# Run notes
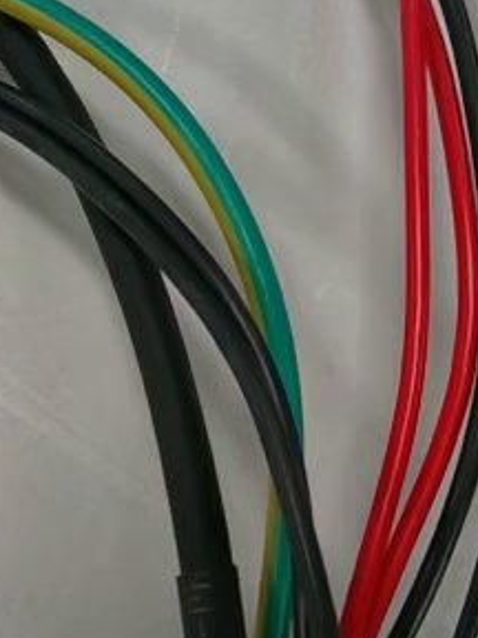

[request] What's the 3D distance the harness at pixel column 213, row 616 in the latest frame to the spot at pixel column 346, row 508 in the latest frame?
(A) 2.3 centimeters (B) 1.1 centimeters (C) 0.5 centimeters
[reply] (A) 2.3 centimeters
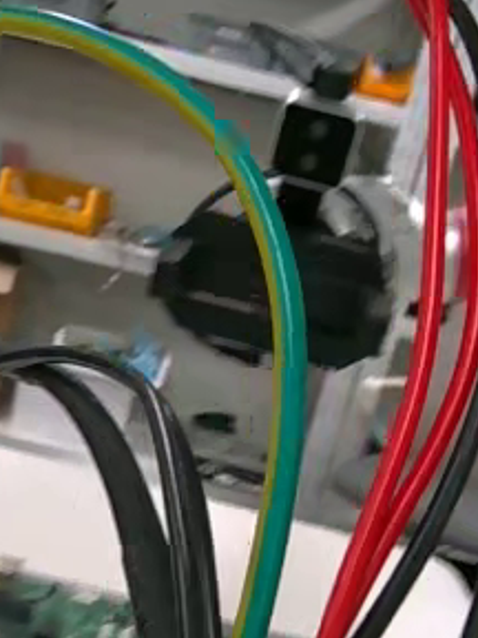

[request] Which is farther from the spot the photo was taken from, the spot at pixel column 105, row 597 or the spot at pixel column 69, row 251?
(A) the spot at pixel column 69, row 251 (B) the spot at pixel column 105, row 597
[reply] (A) the spot at pixel column 69, row 251
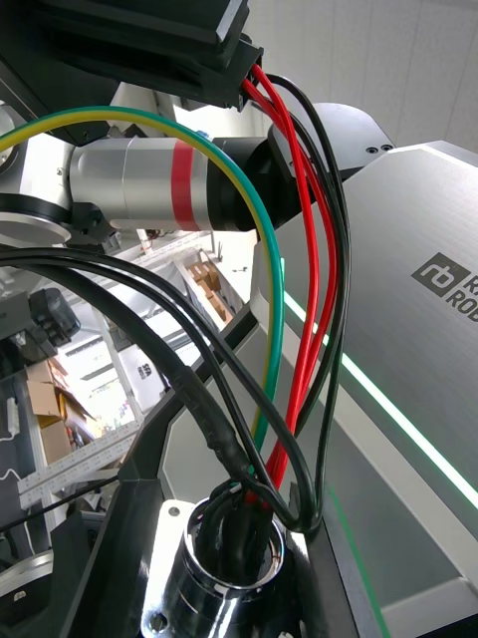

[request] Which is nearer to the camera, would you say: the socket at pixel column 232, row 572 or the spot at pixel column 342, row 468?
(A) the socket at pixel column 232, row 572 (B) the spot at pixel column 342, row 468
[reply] (A) the socket at pixel column 232, row 572
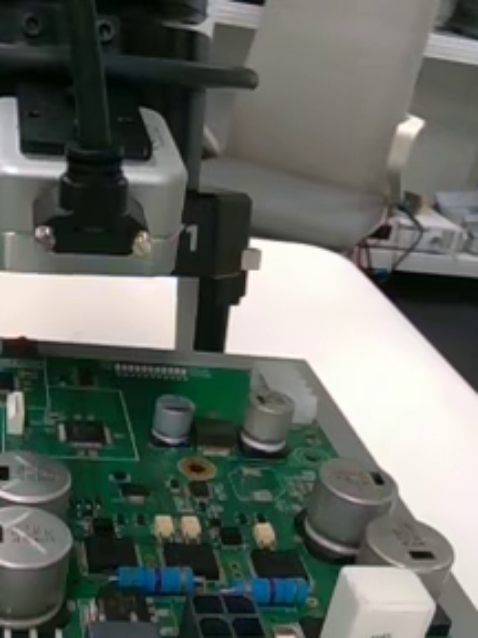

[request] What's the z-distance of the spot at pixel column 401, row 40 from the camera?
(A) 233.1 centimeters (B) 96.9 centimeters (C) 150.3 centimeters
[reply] (A) 233.1 centimeters
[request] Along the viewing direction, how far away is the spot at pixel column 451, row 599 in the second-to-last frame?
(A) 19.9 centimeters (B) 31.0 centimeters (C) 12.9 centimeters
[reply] (C) 12.9 centimeters
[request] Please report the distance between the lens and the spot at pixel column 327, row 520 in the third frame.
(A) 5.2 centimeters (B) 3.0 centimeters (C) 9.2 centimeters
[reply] (C) 9.2 centimeters
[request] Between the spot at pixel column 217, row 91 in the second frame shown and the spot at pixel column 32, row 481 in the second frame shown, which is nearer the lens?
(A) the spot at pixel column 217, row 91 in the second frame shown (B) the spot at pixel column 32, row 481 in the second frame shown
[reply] (B) the spot at pixel column 32, row 481 in the second frame shown
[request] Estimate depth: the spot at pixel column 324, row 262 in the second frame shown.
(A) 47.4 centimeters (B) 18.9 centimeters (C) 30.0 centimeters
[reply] (A) 47.4 centimeters
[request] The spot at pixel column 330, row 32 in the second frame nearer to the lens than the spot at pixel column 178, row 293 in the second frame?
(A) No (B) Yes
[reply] (A) No
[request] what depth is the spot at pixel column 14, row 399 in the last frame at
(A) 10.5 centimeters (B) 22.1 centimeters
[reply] (B) 22.1 centimeters
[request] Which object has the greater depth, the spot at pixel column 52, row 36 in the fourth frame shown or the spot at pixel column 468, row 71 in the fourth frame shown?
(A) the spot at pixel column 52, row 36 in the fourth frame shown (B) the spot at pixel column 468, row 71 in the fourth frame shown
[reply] (B) the spot at pixel column 468, row 71 in the fourth frame shown
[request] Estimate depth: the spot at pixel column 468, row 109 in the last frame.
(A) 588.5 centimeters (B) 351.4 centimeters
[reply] (B) 351.4 centimeters
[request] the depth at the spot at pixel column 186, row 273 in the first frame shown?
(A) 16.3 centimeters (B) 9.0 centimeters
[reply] (B) 9.0 centimeters
